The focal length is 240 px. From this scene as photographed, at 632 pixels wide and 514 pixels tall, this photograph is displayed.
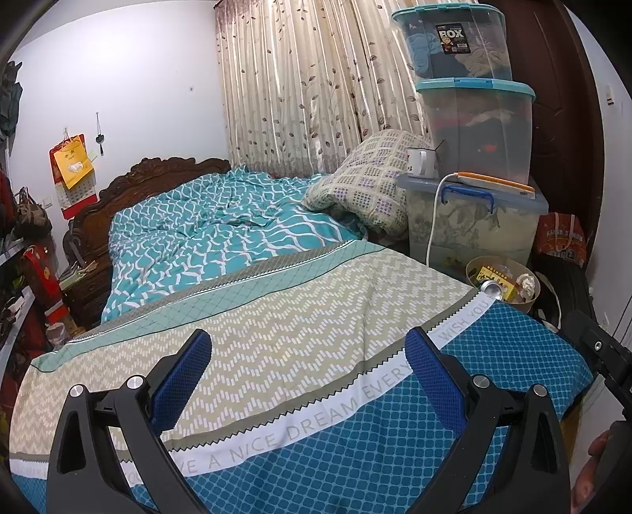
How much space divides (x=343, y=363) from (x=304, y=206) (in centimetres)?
79.3

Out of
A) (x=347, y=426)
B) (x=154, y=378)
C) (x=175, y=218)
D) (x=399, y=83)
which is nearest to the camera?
(x=154, y=378)

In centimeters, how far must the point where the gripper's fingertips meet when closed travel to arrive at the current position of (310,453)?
19.3

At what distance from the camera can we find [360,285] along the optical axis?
0.504 m

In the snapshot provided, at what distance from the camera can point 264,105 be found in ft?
5.540

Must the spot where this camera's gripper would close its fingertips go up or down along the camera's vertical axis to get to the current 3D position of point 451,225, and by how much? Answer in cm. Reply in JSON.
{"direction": "up", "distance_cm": 14.6}

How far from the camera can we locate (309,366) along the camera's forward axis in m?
0.337

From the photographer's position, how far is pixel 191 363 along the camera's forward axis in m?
0.088

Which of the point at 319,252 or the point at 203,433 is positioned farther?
the point at 319,252

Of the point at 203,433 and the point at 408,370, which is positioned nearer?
the point at 203,433

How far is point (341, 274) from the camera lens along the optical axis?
0.551 m

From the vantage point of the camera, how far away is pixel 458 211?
55.9cm

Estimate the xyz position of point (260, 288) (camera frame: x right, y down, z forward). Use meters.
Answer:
(-0.115, 0.053, 0.556)

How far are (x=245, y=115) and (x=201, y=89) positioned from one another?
0.627 metres

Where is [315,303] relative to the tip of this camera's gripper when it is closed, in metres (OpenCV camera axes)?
(0.012, 0.040, 0.350)

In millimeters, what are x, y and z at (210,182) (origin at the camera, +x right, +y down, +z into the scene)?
(-886, -735, 1949)

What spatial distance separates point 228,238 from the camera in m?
1.015

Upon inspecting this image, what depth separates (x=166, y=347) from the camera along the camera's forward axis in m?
0.395

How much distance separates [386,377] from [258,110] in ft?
7.081

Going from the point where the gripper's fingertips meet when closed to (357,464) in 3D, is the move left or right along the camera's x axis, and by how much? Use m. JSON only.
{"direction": "right", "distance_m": 0.051}

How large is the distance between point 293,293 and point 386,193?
0.462 m

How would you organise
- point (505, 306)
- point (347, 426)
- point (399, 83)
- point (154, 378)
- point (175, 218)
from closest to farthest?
point (154, 378) < point (347, 426) < point (505, 306) < point (399, 83) < point (175, 218)

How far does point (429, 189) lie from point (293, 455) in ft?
2.134

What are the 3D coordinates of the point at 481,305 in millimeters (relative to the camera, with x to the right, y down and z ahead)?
(324, 75, 370)

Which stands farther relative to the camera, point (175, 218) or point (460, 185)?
point (175, 218)

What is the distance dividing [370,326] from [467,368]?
179mm

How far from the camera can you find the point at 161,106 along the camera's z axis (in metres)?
1.587
